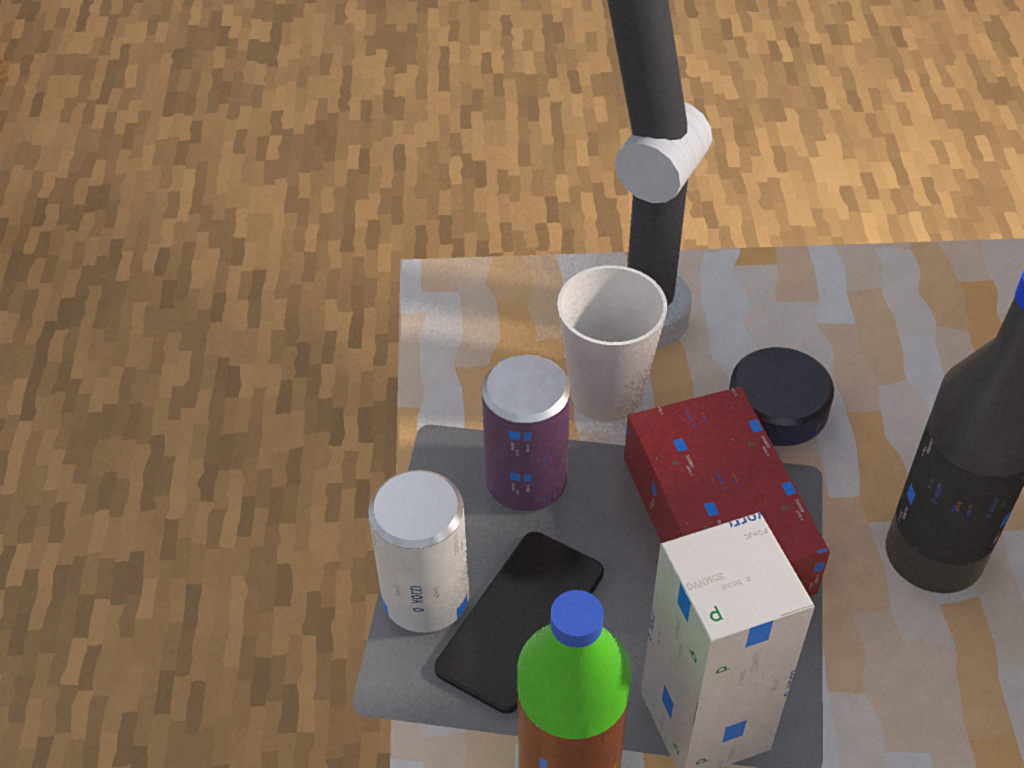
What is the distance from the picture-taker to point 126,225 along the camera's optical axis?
91.17 inches

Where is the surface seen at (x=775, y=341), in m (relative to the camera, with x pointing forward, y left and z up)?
(1.200, -0.232, 0.037)

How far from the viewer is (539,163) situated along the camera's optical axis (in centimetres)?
240.7

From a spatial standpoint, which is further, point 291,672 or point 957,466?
point 291,672

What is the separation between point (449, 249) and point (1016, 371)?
1.481 m

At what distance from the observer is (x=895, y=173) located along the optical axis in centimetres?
238.0

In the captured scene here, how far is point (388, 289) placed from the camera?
2.212 meters

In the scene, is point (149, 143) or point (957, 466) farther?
point (149, 143)

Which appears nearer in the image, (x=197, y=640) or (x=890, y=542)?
(x=890, y=542)

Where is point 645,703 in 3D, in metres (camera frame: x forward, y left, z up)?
(0.978, -0.096, -0.229)

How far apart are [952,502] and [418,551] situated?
0.373 m

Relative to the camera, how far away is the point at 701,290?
124.1 centimetres

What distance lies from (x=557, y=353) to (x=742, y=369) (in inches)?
6.46

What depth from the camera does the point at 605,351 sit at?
1.059 metres

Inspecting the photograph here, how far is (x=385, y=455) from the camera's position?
6.547 ft

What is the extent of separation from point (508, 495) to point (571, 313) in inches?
6.33

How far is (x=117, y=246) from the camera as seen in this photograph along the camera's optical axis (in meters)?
2.283
